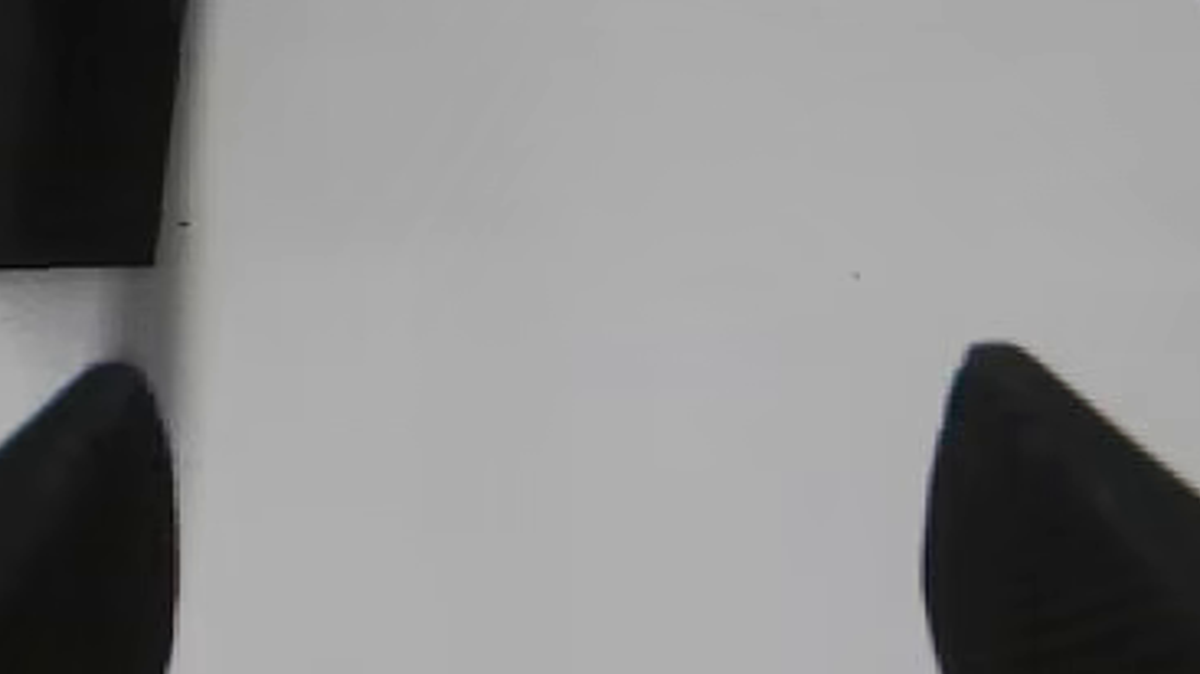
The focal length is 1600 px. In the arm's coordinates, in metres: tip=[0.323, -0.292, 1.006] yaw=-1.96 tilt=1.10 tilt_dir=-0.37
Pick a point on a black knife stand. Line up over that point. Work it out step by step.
Black knife stand: at (21, 112)
Going straight down, the gripper lands: below the image
Error right in the image ≈ -0.135 m
Error up in the image ≈ 0.199 m
Image right, in the arm's axes = (cos(yaw), sin(yaw)) = (cos(-1.96), sin(-1.96)) = (-0.379, -0.925)
Image up, in the arm's axes = (-sin(yaw), cos(yaw)) = (0.925, -0.379)
Move = error right × image right + error up × image up = -0.135 × (-0.379, -0.925) + 0.199 × (0.925, -0.379) = (0.235, 0.049) m
New position = tip + move = (0.323, -0.292) + (0.235, 0.049) = (0.558, -0.243) m
Distance to move = √(0.235² + 0.049²) = 0.240 m
Lined up already (within 0.02 m)? 0.240 ≥ 0.02, so no
